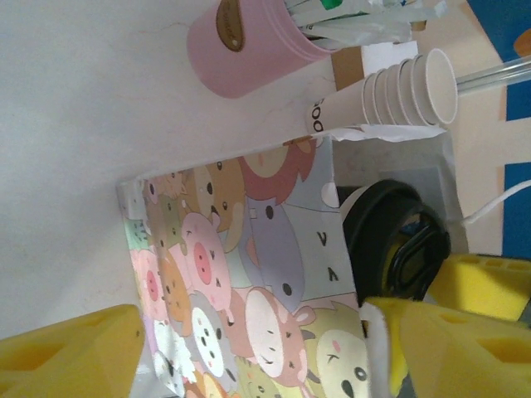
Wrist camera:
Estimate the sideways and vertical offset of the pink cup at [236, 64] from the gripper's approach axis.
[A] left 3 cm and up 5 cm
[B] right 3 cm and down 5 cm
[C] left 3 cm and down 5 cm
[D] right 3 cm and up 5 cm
A
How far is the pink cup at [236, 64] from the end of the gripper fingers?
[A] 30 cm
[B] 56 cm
A
